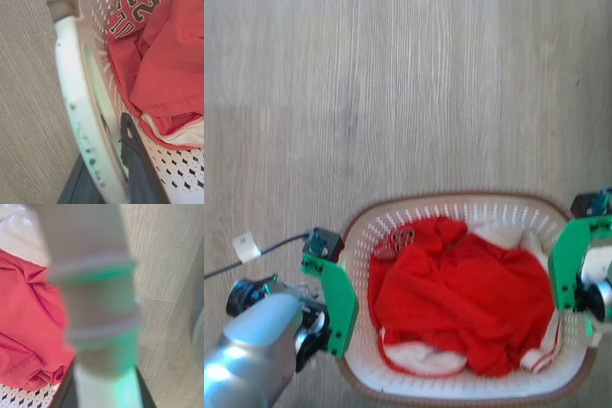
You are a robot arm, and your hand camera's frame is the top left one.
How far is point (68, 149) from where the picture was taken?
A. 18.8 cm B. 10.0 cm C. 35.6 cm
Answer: C
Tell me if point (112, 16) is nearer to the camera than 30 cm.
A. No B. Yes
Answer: B
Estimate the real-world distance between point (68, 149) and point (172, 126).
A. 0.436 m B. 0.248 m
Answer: B
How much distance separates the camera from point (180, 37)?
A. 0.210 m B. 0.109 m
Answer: B
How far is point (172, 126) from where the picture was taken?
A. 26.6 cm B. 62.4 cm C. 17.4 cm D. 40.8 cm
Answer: C
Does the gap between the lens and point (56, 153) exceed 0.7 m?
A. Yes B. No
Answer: B
